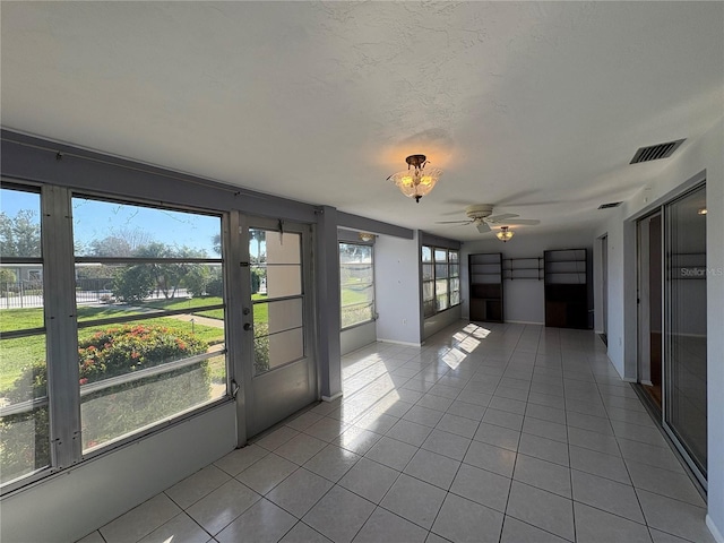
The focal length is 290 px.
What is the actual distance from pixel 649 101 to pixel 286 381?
3.56m

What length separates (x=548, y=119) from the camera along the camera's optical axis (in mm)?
1562

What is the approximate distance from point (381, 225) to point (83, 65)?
412 cm

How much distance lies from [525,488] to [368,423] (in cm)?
146

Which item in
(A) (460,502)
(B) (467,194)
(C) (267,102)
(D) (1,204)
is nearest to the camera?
(C) (267,102)

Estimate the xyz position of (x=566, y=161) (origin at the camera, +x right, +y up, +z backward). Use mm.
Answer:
(1543, 833, -2205)

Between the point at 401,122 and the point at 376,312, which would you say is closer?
the point at 401,122

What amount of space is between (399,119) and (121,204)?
203 centimetres

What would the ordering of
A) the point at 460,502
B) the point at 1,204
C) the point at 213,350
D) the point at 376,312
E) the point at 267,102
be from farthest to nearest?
the point at 376,312, the point at 213,350, the point at 460,502, the point at 1,204, the point at 267,102

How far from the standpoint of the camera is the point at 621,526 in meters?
1.78

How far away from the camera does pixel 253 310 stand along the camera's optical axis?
9.72 ft

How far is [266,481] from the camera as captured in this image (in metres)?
2.27

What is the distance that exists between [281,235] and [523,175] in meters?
2.47

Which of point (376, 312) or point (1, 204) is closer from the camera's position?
point (1, 204)

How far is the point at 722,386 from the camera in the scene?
1666 millimetres

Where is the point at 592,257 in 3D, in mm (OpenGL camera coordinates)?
(5808, 357, -7363)

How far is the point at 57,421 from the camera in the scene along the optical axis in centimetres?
177

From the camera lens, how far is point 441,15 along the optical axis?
908 millimetres

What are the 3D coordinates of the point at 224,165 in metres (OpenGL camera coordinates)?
(-1.03, 0.79, -2.19)

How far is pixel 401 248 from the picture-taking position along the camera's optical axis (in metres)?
6.13

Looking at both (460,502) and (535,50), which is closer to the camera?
(535,50)

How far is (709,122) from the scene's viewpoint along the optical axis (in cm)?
168

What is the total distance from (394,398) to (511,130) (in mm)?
3101
